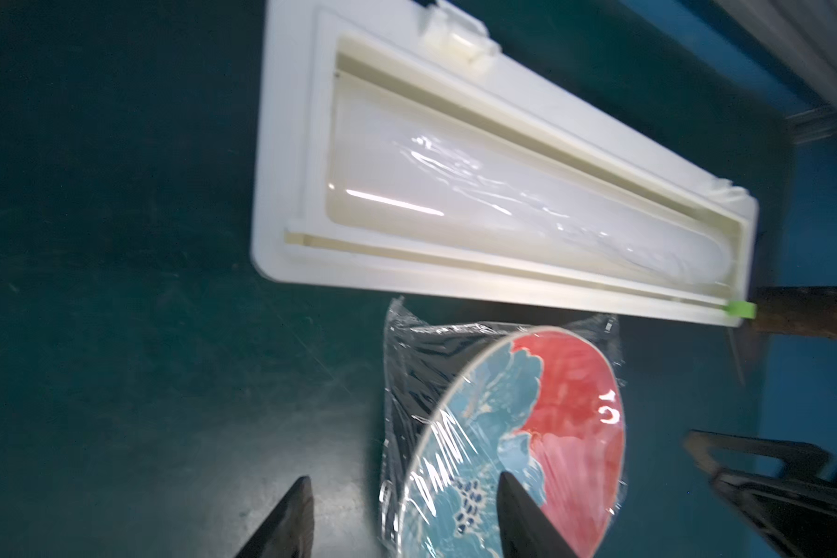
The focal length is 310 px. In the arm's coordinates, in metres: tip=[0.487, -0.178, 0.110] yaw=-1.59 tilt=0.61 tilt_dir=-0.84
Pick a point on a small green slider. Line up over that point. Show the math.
Small green slider: pixel (740, 308)
Going straight down, the gripper lands at: (331, 378)
Error right in the image ≈ 0.283 m
Error up in the image ≈ 0.032 m
Image right, in the arm's axes = (cos(yaw), sin(yaw)) = (cos(-1.59), sin(-1.59)) = (-0.019, -1.000)
Image up, in the arm's axes = (-sin(yaw), cos(yaw)) = (1.000, -0.019)
Move = error right × image right + error up × image up = 0.283 × (-0.019, -1.000) + 0.032 × (1.000, -0.019) = (0.027, -0.284) m
New position = tip + move = (0.487, -0.178) + (0.027, -0.284) = (0.514, -0.462) m
Length of the move = √(0.027² + (-0.284)²) = 0.285 m
Lined up already (within 0.02 m)? 0.285 ≥ 0.02, so no
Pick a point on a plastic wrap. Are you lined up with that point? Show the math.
Plastic wrap: pixel (504, 398)
Going straight down, the gripper lands at: (331, 378)
Error right in the image ≈ 0.110 m
Error up in the image ≈ -0.022 m
Image right, in the arm's axes = (cos(yaw), sin(yaw)) = (cos(-1.59), sin(-1.59)) = (-0.019, -1.000)
Image up, in the arm's axes = (-sin(yaw), cos(yaw)) = (1.000, -0.019)
Move = error right × image right + error up × image up = 0.110 × (-0.019, -1.000) + (-0.022) × (1.000, -0.019) = (-0.024, -0.110) m
New position = tip + move = (0.487, -0.178) + (-0.024, -0.110) = (0.463, -0.288) m
Length of the move = √((-0.024)² + (-0.110)²) = 0.113 m
Lined up (within 0.02 m)? 0.113 ≥ 0.02, so no
